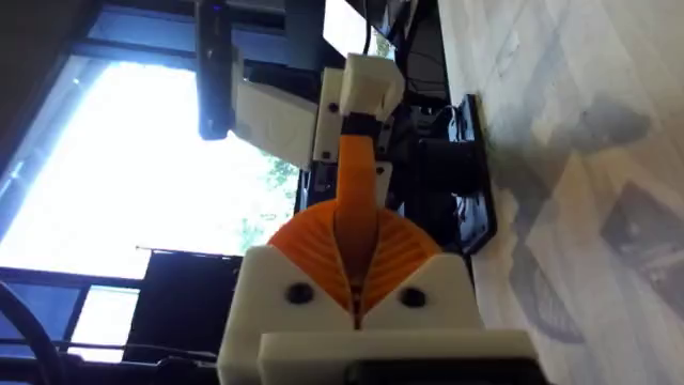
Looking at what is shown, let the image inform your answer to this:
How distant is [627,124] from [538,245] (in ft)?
0.403

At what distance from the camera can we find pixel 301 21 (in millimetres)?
1870

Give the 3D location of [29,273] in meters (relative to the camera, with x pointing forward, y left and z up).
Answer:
(2.220, 1.806, -0.494)

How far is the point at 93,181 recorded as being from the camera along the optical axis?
8.470 ft

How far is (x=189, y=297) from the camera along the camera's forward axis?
166.4cm

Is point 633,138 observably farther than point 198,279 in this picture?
No

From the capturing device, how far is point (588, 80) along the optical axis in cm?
28.9

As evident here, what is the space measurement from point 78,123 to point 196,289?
6.071 ft

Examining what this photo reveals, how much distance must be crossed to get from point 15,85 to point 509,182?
130.57 inches

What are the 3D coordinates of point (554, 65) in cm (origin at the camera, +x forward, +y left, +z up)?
(33.5, -17.7, 10.4)

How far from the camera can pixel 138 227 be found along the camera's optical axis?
98.23 inches

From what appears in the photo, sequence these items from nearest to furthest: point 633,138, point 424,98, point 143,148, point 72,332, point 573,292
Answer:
point 633,138
point 573,292
point 424,98
point 72,332
point 143,148

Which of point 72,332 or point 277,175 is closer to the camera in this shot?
point 72,332

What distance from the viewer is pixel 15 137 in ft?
8.127

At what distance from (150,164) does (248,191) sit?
0.701m

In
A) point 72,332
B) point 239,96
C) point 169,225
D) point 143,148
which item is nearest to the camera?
point 239,96

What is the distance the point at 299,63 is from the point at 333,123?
2.001m

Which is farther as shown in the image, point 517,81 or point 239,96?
point 517,81

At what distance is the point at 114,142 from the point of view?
272.9 centimetres

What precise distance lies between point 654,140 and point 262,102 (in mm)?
281

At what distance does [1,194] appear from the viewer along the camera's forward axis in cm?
241.1

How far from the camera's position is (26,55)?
2.719 metres

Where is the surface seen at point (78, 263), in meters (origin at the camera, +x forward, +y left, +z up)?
(2.333, 1.604, -0.461)
